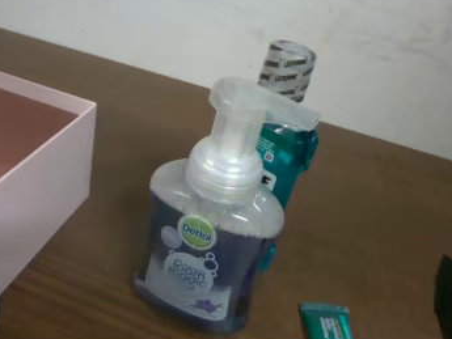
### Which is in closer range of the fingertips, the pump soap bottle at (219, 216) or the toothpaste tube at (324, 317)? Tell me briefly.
Should be the pump soap bottle.

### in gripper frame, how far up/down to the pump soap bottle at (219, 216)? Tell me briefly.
Shift 2.7 inches down.

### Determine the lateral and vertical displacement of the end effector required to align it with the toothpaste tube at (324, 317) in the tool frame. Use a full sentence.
It's 3.4 inches right and 6.8 inches down in the gripper's frame.

